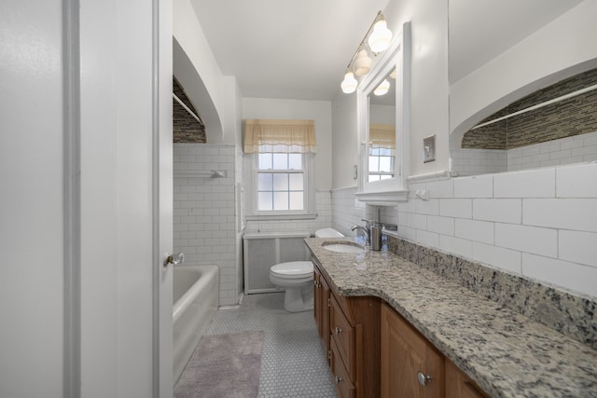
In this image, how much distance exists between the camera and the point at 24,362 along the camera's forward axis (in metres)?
0.33

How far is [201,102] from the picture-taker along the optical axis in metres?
2.16

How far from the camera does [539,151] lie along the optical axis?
686mm

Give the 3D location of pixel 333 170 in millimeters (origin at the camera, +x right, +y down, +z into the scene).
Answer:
(514, -425, 3182)

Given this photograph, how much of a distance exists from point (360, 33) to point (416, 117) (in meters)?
1.16

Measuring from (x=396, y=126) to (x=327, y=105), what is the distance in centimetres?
203

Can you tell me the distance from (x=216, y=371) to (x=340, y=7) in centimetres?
282

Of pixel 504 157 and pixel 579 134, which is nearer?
pixel 579 134

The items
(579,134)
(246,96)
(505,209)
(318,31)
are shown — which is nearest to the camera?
(579,134)

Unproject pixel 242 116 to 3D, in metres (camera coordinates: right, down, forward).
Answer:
(-0.80, -1.19, 3.11)

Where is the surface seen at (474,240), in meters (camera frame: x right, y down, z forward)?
(0.73, 0.17, 0.90)

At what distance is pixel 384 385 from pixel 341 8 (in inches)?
91.0

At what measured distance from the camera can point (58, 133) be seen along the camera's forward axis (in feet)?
1.29

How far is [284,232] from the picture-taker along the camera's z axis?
301 centimetres

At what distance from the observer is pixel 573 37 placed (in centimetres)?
59

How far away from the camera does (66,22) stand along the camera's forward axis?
41 cm

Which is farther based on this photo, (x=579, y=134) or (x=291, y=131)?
(x=291, y=131)

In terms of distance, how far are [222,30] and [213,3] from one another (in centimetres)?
27

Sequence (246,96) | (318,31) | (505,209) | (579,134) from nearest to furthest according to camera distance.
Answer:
(579,134), (505,209), (318,31), (246,96)

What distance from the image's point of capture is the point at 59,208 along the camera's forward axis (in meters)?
0.39

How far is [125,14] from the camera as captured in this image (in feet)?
2.02

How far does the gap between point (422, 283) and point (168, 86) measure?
1346 millimetres

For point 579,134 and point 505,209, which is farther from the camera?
point 505,209
